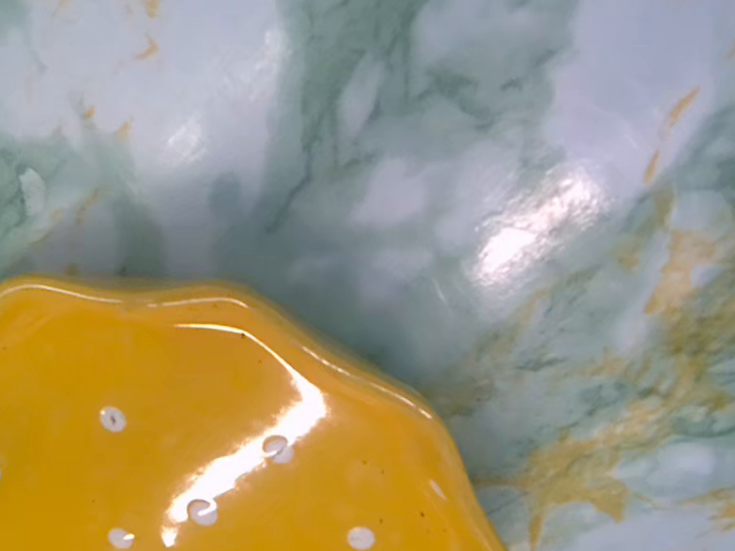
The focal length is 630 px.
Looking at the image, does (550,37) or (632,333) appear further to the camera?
(632,333)

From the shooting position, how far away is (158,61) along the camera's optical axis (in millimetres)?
138

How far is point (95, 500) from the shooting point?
176 millimetres

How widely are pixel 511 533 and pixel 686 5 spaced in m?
0.133

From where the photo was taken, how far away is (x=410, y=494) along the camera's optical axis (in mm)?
175

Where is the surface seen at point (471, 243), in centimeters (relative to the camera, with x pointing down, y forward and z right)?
(-0.7, 15.7, 2.3)

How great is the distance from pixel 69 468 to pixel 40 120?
9.5 cm

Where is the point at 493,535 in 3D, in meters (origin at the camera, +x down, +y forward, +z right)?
(0.061, 0.160, 0.030)

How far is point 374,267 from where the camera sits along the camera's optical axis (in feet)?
0.521

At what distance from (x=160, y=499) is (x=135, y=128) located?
0.101m

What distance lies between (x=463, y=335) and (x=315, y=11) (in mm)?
81

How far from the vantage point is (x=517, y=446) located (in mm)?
180

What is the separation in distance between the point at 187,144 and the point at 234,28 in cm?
2.6

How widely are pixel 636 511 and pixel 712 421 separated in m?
0.032

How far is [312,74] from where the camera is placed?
0.461 ft

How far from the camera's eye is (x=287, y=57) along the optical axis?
13.9 centimetres

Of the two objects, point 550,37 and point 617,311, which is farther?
point 617,311

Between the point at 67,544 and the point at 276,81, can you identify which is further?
the point at 67,544

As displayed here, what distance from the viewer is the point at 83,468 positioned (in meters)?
0.172

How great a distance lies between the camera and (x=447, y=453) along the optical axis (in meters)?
0.148

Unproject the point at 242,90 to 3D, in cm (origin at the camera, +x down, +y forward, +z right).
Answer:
(-3.9, 14.1, -2.8)
